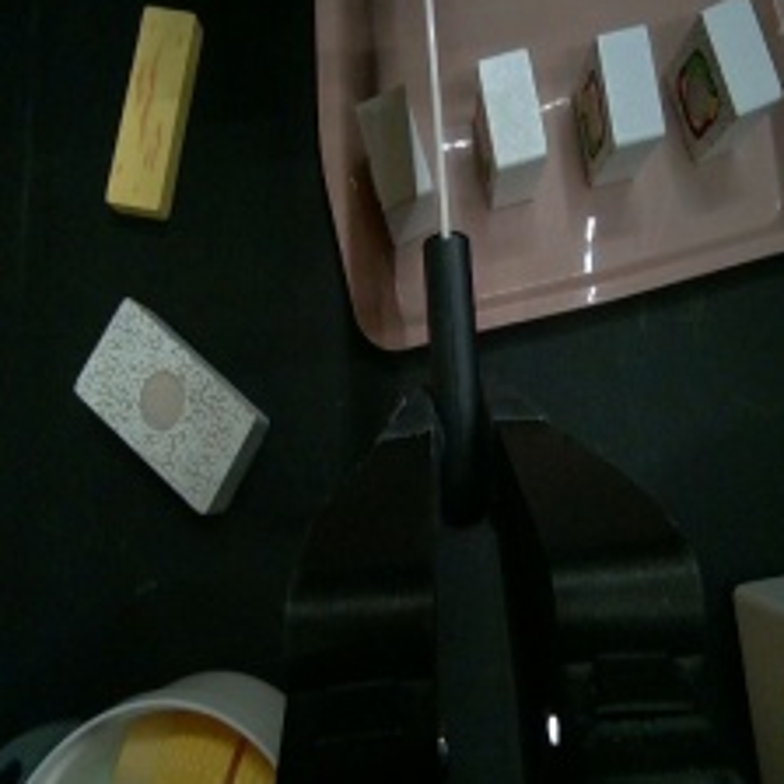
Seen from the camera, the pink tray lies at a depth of 9.7 inches.
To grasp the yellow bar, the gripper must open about 1.1 inches.
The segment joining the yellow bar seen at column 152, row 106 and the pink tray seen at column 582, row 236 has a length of 8.0 inches.
